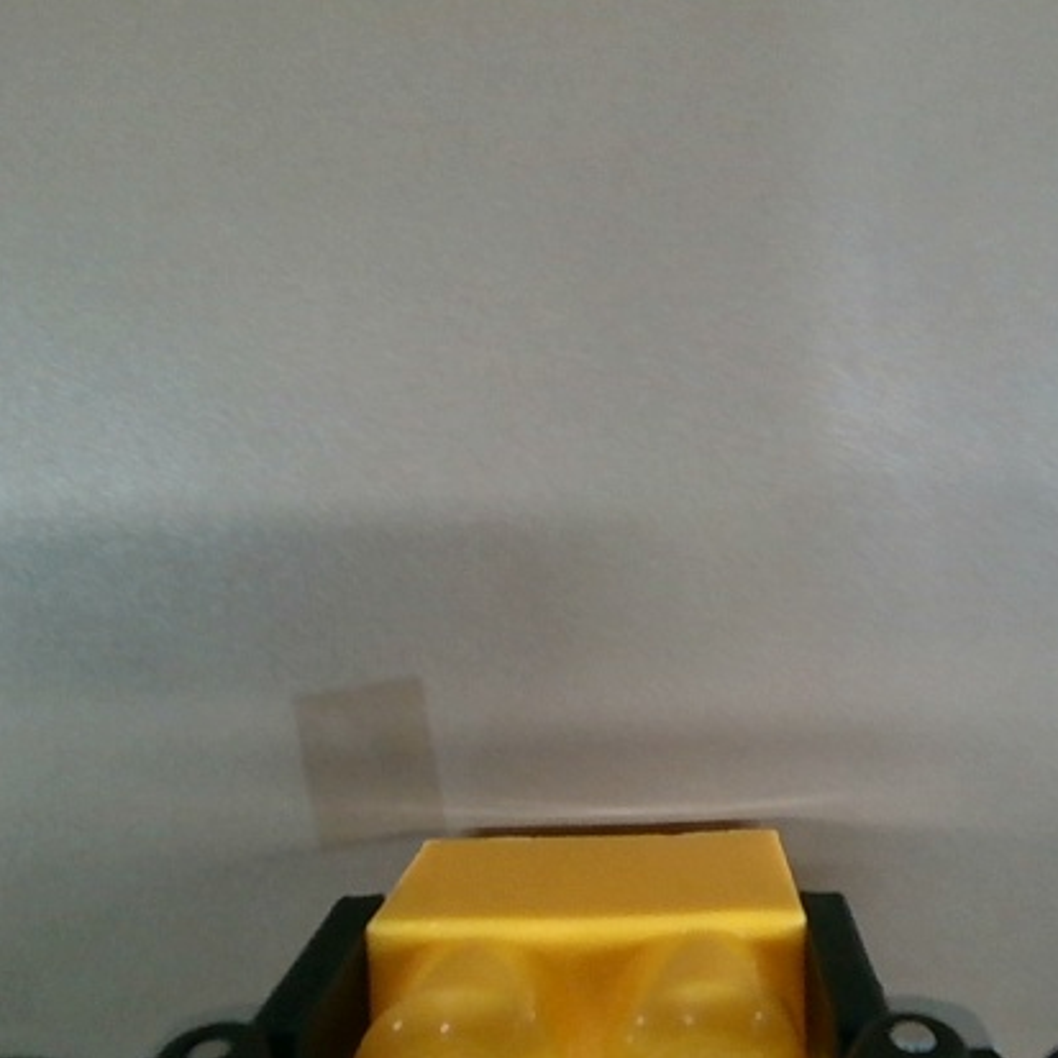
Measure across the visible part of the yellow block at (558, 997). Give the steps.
Actual size: about 6.0 cm
Endpoints: (372, 997), (803, 997)
Size in the image = 803 - 372 = 431 px
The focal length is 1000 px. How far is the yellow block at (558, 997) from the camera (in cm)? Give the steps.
Distance from the camera = focal length * actual size / size in the image = 1000 * 6.0 / 431 = 13.9 cm
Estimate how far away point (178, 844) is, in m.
0.183
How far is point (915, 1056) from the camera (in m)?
0.108
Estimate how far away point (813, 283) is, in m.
0.181
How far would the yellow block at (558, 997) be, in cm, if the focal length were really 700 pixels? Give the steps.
Distance from the camera = focal length * actual size / size in the image = 700 * 6.0 / 431 = 9.7 cm
